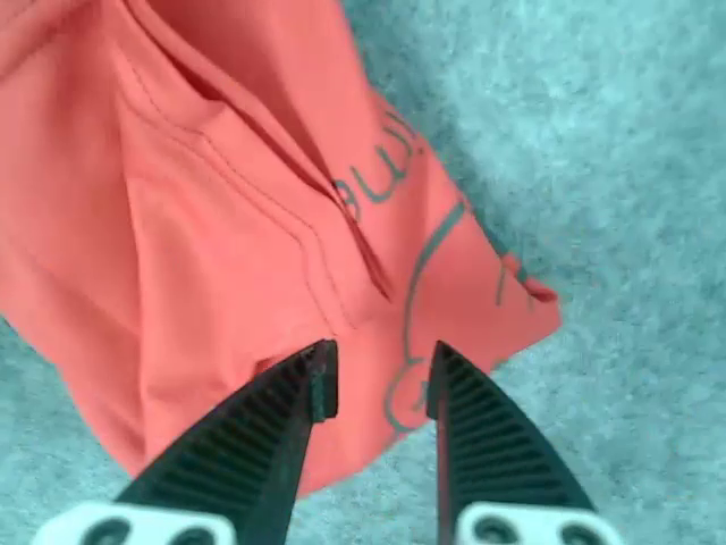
Input: The spot at pixel (x=126, y=402) — depth (mm)?
Output: 188 millimetres
Input: At what distance from the camera does the spot at pixel (x=337, y=458) appear (mm)?
Output: 199 millimetres
Input: For this image, determine the depth of the spot at pixel (x=698, y=160). Report lengths in mm.
Output: 163 millimetres
Input: For the log: distance between the spot at pixel (x=503, y=298) and the spot at pixel (x=305, y=114) (mm)?
Output: 84 millimetres
Input: What's the as-the-crow-flies distance from the spot at pixel (x=337, y=458) to the spot at pixel (x=126, y=402) (mm)?
Output: 81 millimetres
